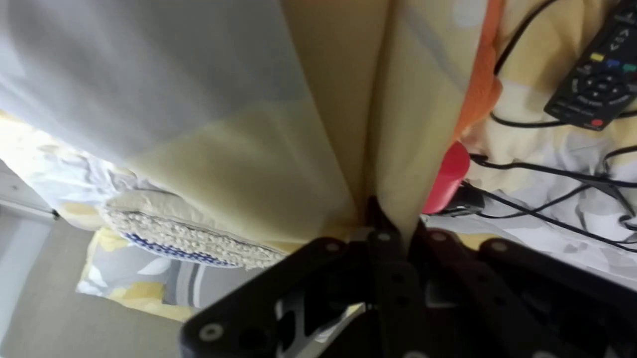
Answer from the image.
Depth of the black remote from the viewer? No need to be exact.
28 centimeters

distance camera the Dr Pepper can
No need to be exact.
This image doesn't seem to have a Dr Pepper can in it.

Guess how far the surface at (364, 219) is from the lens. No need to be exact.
16 centimeters

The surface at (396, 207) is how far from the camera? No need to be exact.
14 centimeters

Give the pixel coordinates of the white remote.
I can't find the white remote in this picture.

